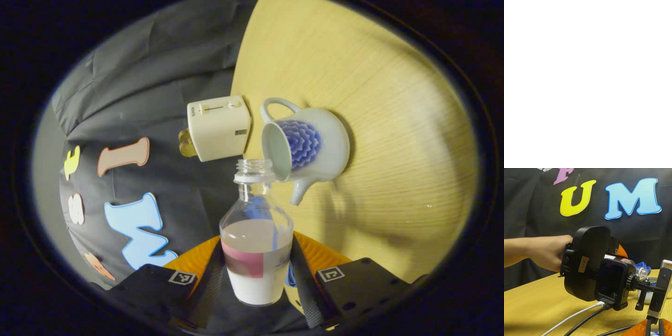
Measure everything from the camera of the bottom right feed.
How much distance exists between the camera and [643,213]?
2.208 feet

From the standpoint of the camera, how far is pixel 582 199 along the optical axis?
0.867 m

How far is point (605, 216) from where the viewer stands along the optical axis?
0.784 meters

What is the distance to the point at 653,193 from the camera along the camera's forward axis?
2.107ft

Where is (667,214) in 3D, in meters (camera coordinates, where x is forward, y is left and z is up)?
(0.606, -0.426, 0.263)

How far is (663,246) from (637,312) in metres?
0.514

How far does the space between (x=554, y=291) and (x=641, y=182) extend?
0.848 metres

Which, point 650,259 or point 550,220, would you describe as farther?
point 550,220

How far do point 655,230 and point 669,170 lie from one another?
515 mm

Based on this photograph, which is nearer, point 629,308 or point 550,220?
point 629,308

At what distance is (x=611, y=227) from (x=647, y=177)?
453mm

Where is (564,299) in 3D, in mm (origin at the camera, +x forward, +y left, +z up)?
(451, 104, -188)

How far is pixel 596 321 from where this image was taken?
26.8cm

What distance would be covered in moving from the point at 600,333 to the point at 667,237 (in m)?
0.647

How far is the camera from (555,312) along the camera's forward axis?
35.2cm

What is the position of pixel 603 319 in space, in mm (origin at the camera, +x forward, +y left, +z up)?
(271, -21, -179)

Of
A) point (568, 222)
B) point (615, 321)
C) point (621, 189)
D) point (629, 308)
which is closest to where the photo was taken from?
point (615, 321)

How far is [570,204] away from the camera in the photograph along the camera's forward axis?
0.909m

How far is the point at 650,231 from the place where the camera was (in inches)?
25.91

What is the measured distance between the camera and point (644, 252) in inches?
26.73

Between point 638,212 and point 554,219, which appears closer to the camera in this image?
point 638,212

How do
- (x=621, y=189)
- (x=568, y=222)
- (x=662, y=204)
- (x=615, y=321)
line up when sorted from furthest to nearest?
(x=568, y=222) → (x=621, y=189) → (x=662, y=204) → (x=615, y=321)

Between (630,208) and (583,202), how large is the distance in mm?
347
